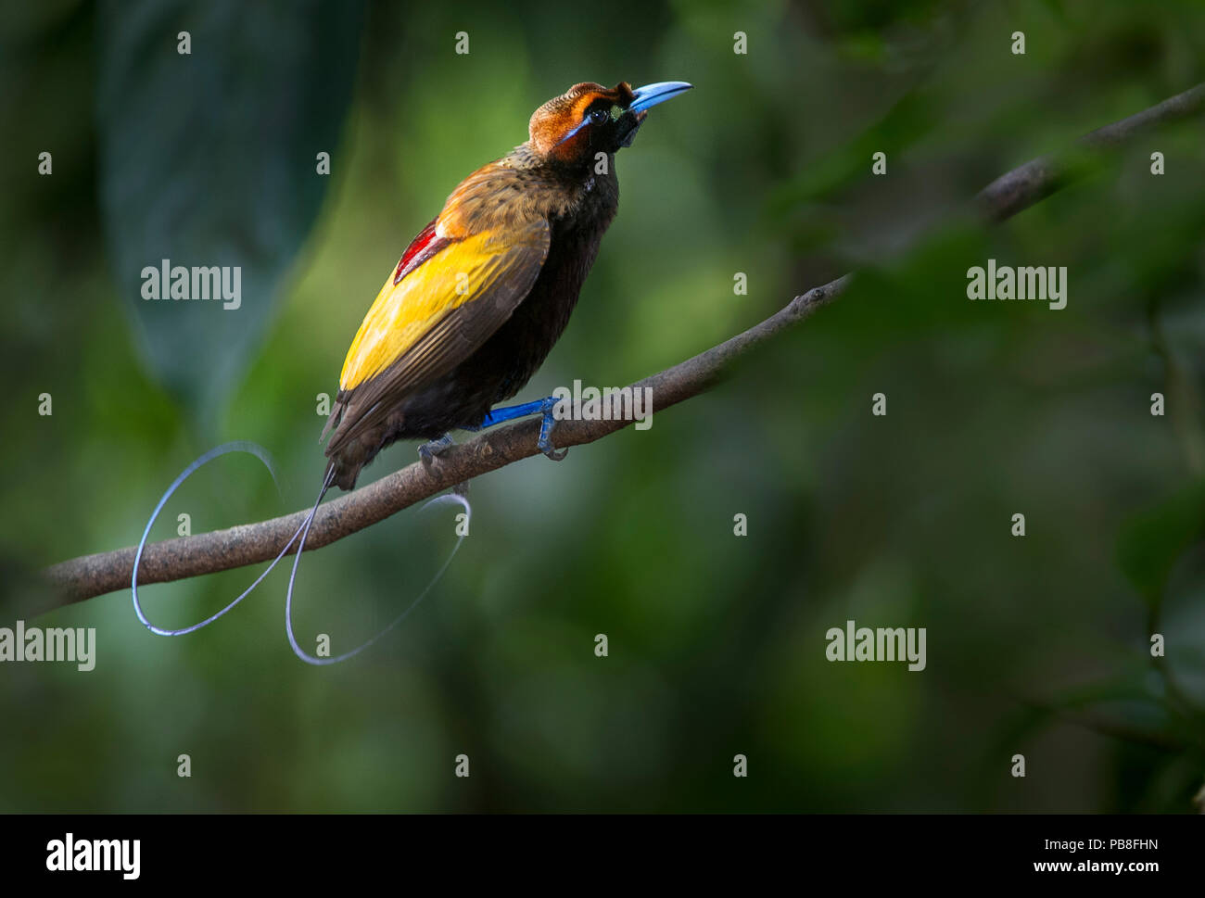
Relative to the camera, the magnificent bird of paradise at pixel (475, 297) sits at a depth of 55.0 cm.
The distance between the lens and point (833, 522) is 59.9 cm.
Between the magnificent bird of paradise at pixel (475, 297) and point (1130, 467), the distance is 23.4 cm.
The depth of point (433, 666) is 70.2 cm.
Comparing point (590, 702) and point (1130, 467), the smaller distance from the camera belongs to point (1130, 467).
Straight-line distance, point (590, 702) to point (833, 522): 18.5 cm.
